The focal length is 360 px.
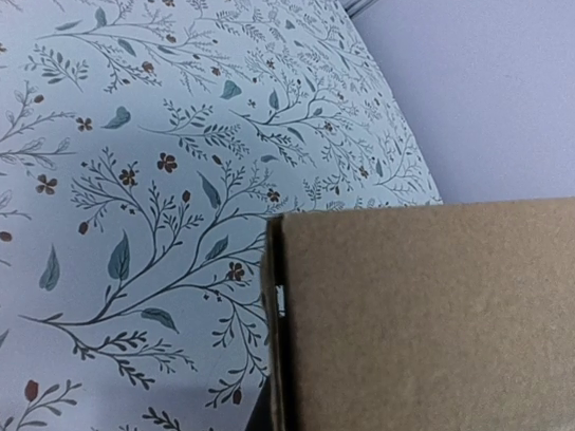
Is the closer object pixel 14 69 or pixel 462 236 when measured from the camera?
pixel 462 236

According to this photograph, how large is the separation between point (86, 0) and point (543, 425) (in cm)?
37.7

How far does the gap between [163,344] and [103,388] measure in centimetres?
4.8

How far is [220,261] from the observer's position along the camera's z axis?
259 millimetres

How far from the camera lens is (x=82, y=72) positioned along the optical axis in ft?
0.746

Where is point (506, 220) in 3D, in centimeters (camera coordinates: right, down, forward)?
(4.4, 0.1, 6.3)

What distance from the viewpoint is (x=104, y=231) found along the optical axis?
8.07 inches

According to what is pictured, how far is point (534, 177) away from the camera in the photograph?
1.861 feet

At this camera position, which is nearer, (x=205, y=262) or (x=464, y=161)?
(x=205, y=262)

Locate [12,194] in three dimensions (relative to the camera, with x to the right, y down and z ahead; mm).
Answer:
(-161, -11, 169)

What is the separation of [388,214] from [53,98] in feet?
0.797

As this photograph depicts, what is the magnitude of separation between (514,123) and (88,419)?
0.747 m

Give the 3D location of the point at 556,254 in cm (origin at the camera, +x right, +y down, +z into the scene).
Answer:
(5.5, 0.8, 5.9)

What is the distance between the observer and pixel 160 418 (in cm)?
18.3

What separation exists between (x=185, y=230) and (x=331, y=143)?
0.243 meters

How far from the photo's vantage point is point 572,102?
496 mm

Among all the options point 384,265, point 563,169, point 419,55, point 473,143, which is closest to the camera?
point 384,265

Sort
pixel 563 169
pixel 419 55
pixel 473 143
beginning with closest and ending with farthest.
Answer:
1. pixel 563 169
2. pixel 473 143
3. pixel 419 55

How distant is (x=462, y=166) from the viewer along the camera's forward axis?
0.663 metres

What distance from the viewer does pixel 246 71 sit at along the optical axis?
0.368m

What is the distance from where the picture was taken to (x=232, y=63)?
1.163ft

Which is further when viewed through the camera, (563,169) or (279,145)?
(563,169)

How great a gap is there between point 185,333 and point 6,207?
0.136 meters
